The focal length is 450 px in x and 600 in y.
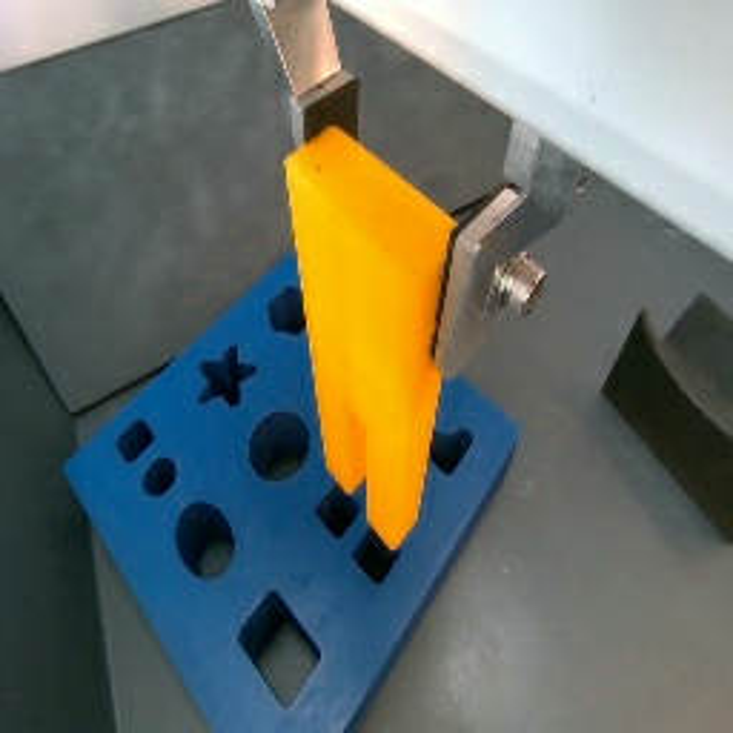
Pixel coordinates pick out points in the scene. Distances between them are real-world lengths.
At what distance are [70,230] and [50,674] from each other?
0.849 ft

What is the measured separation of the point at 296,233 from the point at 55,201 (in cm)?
33.3

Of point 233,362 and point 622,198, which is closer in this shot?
point 233,362

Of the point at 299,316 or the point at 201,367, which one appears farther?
the point at 299,316

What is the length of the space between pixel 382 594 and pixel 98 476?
0.202m

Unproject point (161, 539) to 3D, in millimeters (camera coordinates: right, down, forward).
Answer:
(-125, 81, 284)

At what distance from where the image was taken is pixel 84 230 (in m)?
0.379

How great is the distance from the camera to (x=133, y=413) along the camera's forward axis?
0.331 m

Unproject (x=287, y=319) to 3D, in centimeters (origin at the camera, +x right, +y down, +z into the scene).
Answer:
(-6.3, -3.4, 40.6)

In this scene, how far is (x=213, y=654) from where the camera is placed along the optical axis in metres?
0.251

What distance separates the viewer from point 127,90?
382mm

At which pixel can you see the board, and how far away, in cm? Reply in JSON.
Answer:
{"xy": [173, 574], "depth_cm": 27.3}

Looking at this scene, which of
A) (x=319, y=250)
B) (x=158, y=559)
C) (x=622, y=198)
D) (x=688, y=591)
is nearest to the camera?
(x=319, y=250)

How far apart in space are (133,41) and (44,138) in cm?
9.6

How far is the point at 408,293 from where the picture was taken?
0.113 meters

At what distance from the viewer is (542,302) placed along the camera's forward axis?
0.435 m

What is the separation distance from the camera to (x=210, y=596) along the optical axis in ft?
0.872

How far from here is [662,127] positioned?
0.205ft
